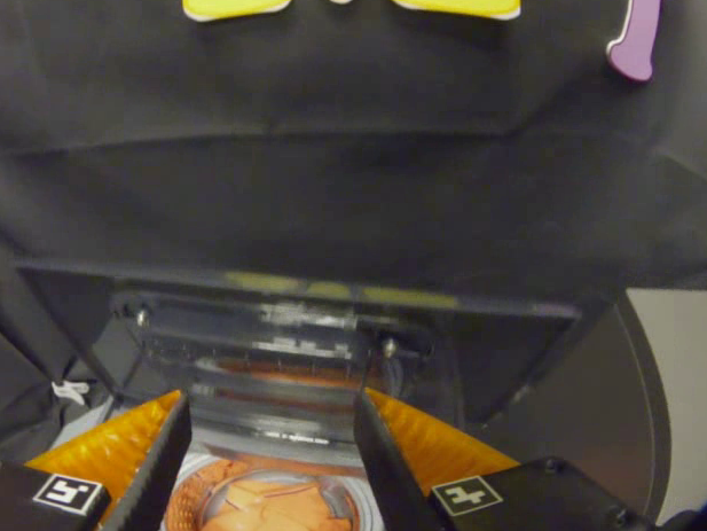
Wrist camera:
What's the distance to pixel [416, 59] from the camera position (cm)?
36.0

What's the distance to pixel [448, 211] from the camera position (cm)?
54.2

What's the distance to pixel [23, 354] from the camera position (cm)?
68.7

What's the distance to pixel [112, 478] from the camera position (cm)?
7.0

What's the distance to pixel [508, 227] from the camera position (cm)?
57.2

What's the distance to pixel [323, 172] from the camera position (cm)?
47.9

